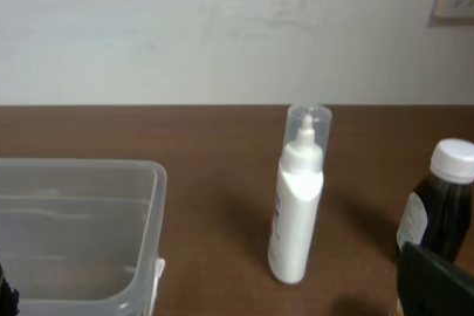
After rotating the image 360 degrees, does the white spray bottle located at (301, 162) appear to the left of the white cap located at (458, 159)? yes
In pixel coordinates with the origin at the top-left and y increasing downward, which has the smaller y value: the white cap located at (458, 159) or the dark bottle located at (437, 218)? the white cap
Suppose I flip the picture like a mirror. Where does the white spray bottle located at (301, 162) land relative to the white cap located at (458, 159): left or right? right
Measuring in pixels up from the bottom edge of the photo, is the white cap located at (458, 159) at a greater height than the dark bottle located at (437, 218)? yes
